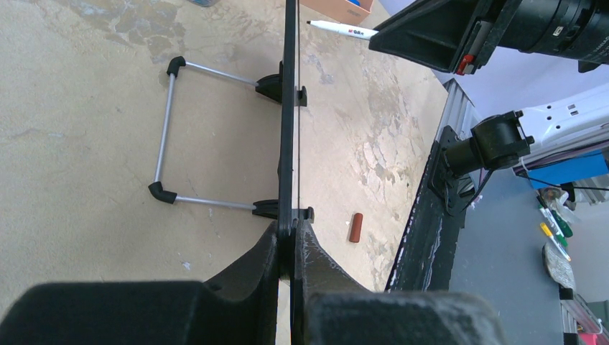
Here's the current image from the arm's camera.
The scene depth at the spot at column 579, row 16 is 9.4 in.
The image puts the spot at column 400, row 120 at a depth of 22.8 in.
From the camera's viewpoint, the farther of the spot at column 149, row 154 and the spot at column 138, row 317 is the spot at column 149, row 154.
